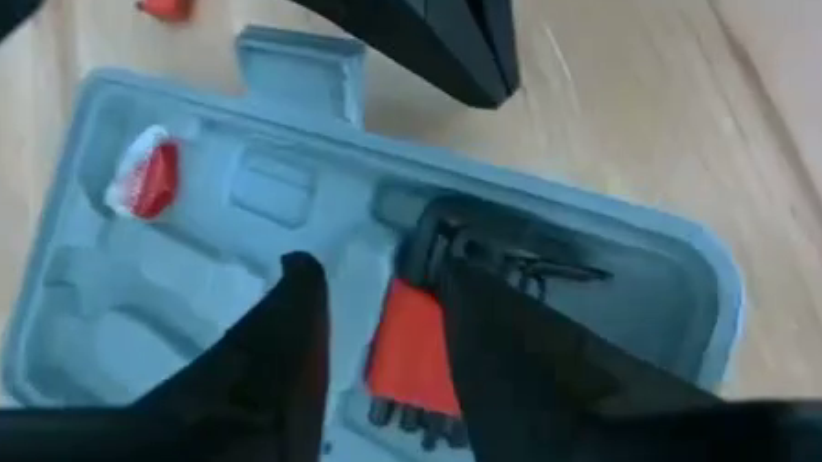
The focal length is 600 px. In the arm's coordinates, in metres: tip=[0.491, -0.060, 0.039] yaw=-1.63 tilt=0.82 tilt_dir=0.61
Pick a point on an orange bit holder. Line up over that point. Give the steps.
Orange bit holder: at (413, 349)
Where the gripper would land: (483, 300)
Error right in the image ≈ -0.010 m
Error up in the image ≈ -0.012 m
Image right, in the arm's axes = (cos(yaw), sin(yaw)) = (cos(-1.63), sin(-1.63)) = (-0.059, -0.998)
Image up, in the arm's axes = (-sin(yaw), cos(yaw)) = (0.998, -0.059)
Move = error right * image right + error up * image up = -0.010 * (-0.059, -0.998) + (-0.012) * (0.998, -0.059) = (-0.011, 0.011) m
Goal = tip + move = (0.491, -0.060) + (-0.011, 0.011) = (0.480, -0.049) m
Distance to move = sqrt((-0.011)^2 + 0.011^2) = 0.016 m
Lined up to begin with (within 0.02 m)? 0.016 < 0.02, so yes
